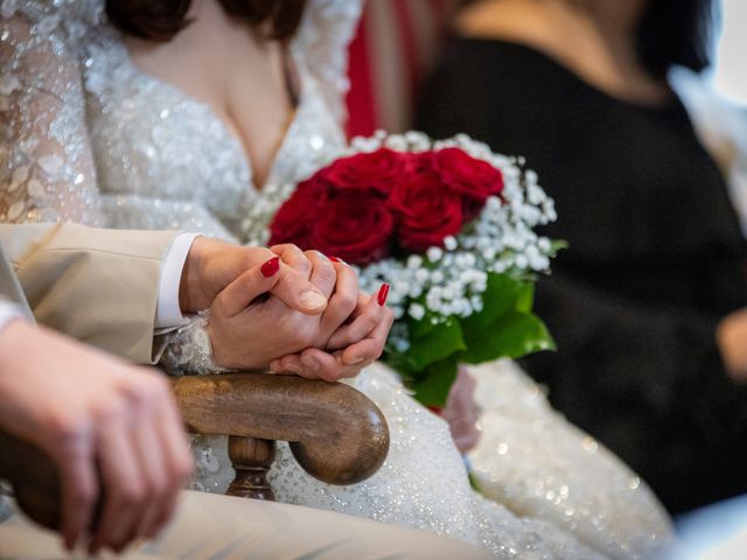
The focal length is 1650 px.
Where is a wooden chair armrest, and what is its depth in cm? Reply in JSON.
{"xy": [290, 418], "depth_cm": 125.5}
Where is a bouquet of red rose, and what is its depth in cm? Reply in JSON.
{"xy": [431, 246], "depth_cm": 145.8}
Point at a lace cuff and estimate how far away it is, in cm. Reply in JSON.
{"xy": [190, 349], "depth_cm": 132.7}
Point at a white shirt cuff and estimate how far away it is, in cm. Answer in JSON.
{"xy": [172, 282], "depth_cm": 131.7}
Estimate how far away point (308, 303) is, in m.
1.237
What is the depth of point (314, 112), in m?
1.798
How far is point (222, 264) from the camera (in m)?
1.293
